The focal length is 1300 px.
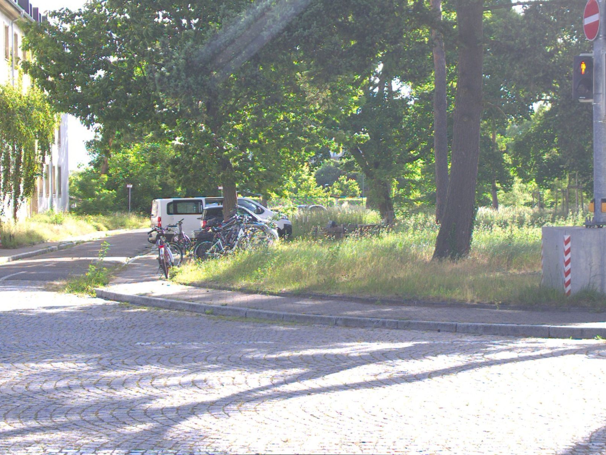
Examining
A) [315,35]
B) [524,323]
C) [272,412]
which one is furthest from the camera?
[315,35]

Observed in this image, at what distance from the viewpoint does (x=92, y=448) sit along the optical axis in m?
8.08

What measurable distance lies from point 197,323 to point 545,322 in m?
4.43

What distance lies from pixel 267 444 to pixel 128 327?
27.3ft

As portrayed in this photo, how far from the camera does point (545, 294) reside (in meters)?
18.0

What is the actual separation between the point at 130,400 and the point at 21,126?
1514 inches

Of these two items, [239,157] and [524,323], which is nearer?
[524,323]

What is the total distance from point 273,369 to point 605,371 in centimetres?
291

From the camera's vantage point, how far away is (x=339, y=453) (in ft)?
25.9

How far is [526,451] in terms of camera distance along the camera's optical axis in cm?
797

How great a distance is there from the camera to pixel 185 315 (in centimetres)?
1843

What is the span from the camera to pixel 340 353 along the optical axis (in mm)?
12947

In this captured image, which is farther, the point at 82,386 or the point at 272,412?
the point at 82,386

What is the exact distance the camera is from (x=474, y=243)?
84.5 feet

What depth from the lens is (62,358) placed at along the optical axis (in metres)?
12.7

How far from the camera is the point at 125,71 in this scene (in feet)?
123

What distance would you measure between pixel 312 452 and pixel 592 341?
7.76 meters

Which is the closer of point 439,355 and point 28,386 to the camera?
point 28,386

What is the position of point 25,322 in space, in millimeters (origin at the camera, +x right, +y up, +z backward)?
(-3623, -1237, -16920)

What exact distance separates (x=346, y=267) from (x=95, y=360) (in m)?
12.1

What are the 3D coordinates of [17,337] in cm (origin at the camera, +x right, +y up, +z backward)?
(-330, -126, -1496)

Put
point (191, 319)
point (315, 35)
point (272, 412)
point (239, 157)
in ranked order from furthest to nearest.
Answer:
point (239, 157)
point (315, 35)
point (191, 319)
point (272, 412)

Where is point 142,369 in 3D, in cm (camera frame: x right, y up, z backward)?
(-145, -127, -1171)
